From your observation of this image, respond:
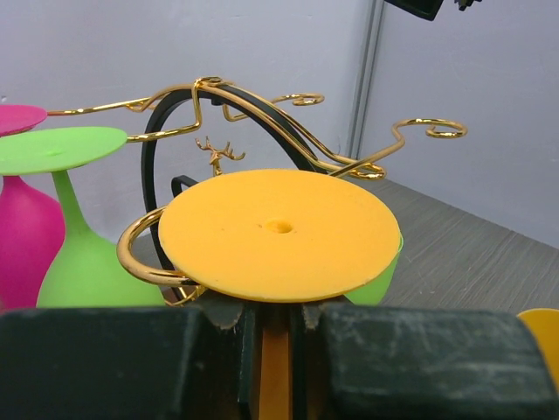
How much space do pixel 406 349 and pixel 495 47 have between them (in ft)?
2.53

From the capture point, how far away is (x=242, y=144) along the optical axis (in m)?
0.67

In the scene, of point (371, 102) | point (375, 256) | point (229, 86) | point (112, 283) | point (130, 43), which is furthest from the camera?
point (371, 102)

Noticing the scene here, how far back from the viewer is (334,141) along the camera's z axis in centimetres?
86.9

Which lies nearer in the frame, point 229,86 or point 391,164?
point 229,86

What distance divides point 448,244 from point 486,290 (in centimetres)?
11.5

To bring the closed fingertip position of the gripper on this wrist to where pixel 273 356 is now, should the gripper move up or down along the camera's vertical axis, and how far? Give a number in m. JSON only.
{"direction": "down", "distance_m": 0.020}

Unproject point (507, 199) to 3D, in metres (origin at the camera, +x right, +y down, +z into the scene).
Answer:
(0.461, -0.023, 0.685)

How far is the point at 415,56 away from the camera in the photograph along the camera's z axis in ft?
2.41

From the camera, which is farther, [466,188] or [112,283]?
[466,188]

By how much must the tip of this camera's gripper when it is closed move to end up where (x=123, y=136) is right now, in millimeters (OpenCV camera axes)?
(-85, -58, 40)

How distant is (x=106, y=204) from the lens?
1.762 ft

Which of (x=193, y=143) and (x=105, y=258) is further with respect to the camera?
(x=193, y=143)

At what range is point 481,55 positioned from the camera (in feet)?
2.11

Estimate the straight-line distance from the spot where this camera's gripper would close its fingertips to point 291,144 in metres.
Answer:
0.07

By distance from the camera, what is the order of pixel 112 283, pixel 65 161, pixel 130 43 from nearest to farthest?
pixel 65 161 → pixel 112 283 → pixel 130 43

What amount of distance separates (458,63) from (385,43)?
0.17 meters

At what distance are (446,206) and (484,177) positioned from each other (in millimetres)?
97

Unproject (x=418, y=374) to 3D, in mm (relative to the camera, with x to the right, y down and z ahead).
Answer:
(12, 15, 30)

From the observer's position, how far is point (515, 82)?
0.62m

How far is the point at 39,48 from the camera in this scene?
40.7 cm

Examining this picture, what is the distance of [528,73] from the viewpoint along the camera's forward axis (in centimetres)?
59.9

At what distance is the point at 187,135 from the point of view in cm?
58.6

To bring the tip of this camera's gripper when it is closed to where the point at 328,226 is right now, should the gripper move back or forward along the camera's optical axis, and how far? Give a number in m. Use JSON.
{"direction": "back", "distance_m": 0.043}

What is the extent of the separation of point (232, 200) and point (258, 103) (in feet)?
0.36

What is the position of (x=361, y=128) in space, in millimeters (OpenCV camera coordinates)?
(210, -214, 881)

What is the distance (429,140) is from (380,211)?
742 mm
